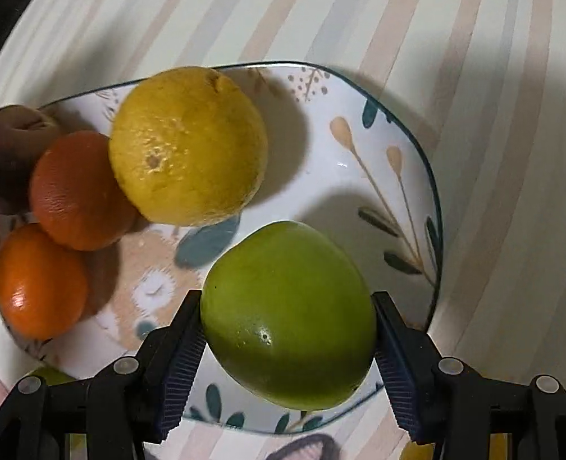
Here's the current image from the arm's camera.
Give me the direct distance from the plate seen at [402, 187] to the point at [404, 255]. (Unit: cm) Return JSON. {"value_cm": 2.6}
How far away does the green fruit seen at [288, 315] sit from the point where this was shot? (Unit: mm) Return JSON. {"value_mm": 89}
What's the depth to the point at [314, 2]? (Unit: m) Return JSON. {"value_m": 0.164}
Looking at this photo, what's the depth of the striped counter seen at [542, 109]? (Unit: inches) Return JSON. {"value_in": 5.2}
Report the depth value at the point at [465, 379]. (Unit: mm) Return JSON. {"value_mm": 68}
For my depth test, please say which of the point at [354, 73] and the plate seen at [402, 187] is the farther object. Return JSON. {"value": "point at [354, 73]"}
